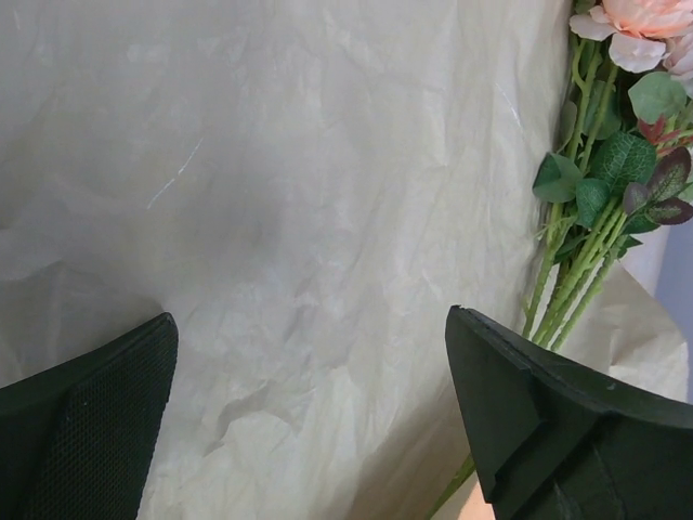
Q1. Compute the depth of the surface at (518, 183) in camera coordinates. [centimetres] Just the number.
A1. 30.6

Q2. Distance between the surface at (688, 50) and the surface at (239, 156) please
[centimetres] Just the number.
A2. 30.2

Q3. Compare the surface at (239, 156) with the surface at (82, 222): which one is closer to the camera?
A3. surface at (82, 222)

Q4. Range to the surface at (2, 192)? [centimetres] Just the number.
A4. 10.8

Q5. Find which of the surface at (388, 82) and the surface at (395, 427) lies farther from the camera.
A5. surface at (395, 427)

